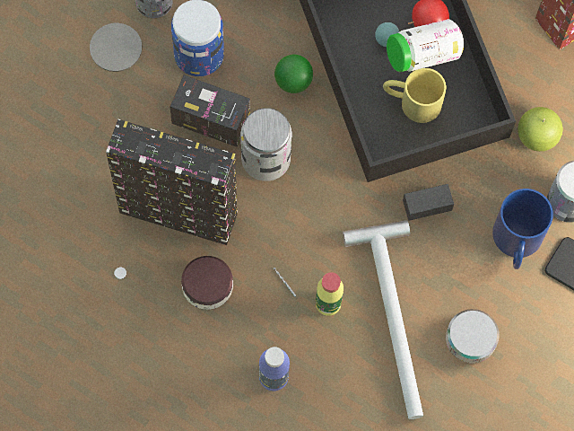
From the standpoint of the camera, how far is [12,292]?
297.5 centimetres

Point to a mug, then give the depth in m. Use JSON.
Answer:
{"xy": [522, 224], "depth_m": 3.024}

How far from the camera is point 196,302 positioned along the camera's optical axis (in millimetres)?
2941

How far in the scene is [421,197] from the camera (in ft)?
9.855

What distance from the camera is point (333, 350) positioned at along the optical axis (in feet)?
9.684

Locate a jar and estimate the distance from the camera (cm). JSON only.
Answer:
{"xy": [197, 38], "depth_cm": 297.7}

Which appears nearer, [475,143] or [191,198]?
[191,198]

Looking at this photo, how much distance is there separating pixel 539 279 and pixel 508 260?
6.0cm

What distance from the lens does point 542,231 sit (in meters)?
3.016

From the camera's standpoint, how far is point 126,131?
2.758 m

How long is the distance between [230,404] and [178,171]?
423 mm

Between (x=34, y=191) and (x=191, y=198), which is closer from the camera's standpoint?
(x=191, y=198)

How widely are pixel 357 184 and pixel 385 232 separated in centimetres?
10.7

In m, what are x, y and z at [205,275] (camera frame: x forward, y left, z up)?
(2.953, 0.134, -0.098)

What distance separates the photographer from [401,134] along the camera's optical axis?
3074mm

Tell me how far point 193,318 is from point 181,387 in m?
0.118

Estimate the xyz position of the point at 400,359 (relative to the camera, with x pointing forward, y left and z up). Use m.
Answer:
(2.924, -0.185, -0.235)

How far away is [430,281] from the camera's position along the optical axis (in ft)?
9.819
